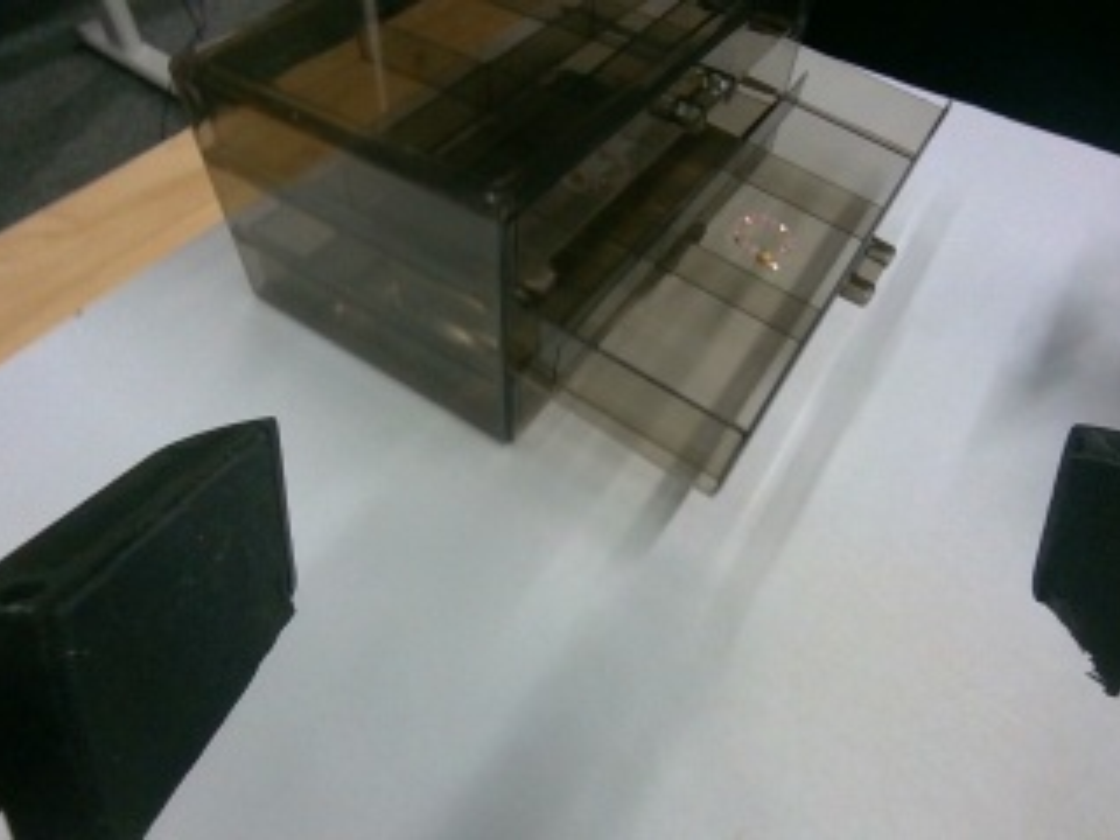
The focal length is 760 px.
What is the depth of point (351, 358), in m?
0.30
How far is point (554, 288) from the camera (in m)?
0.24
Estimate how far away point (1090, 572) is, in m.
0.08
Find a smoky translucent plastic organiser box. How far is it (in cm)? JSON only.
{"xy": [551, 201], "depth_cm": 21.9}
